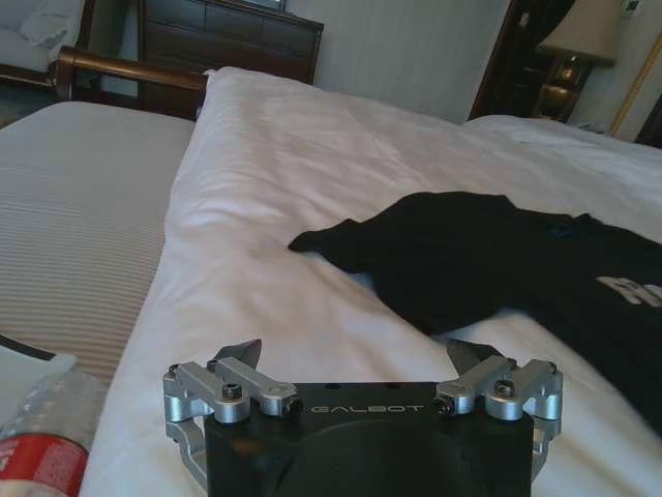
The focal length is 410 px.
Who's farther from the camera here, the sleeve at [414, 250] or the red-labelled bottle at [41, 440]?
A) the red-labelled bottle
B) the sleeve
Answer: B
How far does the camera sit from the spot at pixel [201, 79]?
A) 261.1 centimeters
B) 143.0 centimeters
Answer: B
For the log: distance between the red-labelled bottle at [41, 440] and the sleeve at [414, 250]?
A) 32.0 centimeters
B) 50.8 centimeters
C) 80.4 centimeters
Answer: A
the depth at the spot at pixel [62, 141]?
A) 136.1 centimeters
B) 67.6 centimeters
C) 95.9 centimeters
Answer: C
